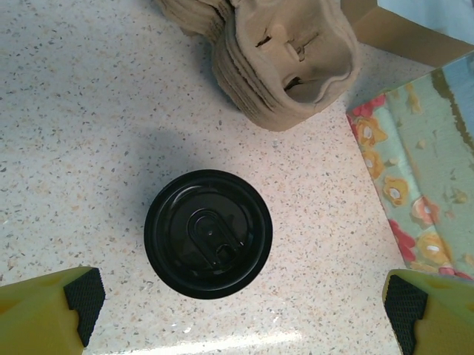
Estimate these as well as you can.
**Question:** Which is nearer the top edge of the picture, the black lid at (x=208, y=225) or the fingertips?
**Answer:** the black lid at (x=208, y=225)

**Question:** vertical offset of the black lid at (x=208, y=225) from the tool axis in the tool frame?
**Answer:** down 0.061 metres

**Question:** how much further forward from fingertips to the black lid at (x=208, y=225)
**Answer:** 0.113 metres

